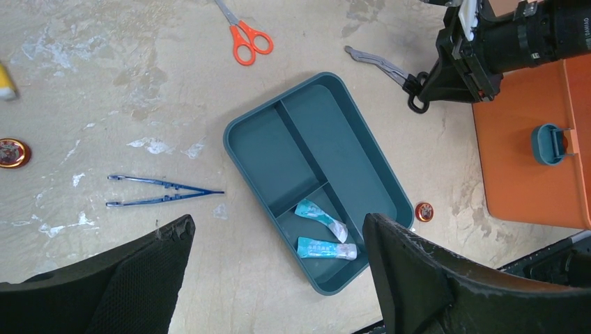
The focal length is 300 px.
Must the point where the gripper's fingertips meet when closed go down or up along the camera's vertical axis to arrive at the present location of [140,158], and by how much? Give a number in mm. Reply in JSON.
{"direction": "up", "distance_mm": 36}

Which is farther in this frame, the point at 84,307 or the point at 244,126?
the point at 244,126

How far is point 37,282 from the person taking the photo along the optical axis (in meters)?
0.07

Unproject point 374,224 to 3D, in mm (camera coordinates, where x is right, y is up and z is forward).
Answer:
(35, -26, 141)

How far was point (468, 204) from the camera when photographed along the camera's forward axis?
43.8 centimetres

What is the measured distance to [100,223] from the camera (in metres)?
0.28

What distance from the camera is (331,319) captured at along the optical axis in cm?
35.0

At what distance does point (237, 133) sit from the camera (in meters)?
0.33

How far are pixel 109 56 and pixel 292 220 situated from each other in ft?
0.82

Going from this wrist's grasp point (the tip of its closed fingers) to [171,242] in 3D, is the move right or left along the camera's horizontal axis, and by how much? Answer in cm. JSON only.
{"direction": "left", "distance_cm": 4.4}

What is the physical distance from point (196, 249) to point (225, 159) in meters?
0.10

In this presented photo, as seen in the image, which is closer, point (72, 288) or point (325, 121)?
point (72, 288)

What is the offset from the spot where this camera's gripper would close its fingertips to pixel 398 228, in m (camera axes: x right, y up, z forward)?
(0.048, 0.001, -0.027)

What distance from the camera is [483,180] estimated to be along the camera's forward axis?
451 mm

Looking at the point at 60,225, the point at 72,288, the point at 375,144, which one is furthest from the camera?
the point at 375,144

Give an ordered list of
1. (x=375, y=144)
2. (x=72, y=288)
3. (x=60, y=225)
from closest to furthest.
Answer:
(x=72, y=288), (x=60, y=225), (x=375, y=144)

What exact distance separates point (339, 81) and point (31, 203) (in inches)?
12.61

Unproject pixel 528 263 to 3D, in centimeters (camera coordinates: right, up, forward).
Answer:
(36.3, -14.9, 47.1)

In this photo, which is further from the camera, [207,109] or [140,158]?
[207,109]

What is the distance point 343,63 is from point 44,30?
1.015ft

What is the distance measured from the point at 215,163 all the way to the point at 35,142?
0.511ft

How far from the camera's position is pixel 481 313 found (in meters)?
0.06

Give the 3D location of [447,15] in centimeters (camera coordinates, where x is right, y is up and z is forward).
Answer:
(15.7, 16.5, 31.7)

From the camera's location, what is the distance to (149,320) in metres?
0.10

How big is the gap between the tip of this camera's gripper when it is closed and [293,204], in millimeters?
173

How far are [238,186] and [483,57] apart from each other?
286 mm

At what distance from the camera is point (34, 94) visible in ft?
0.87
